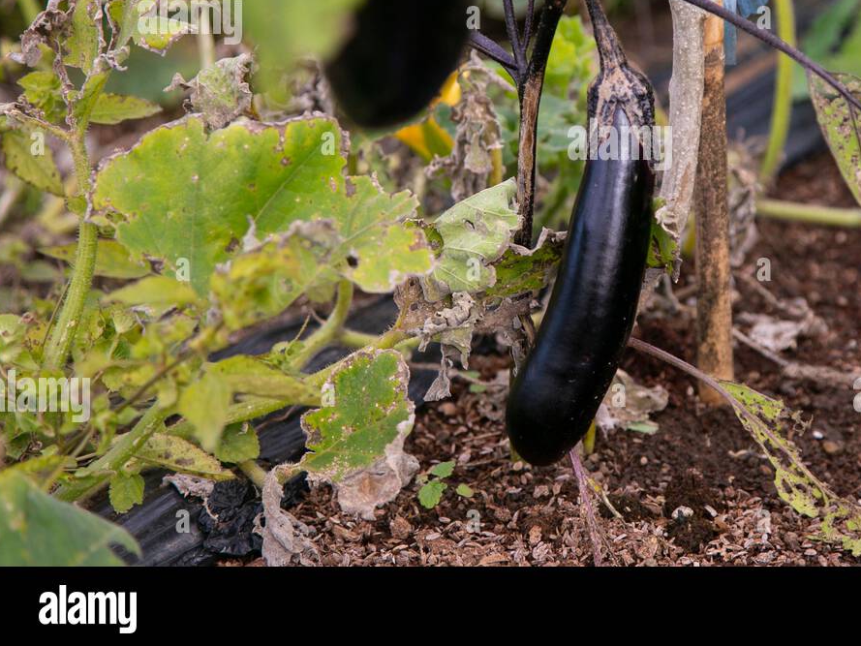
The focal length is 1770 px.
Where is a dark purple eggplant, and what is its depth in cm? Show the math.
Location: (590, 274)
Opposite edges: (548, 463), (594, 2)
Span in pixels = √((594 − 548)² + (463 − 2)²) = 463 px
True span ≈ 18.5 cm
Distance from the camera = focal length × true span / span in pixels = 1770 × 18.5 / 463 = 70.7 cm
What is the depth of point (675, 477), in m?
0.818
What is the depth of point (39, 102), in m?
0.773
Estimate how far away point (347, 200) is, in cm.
71.1
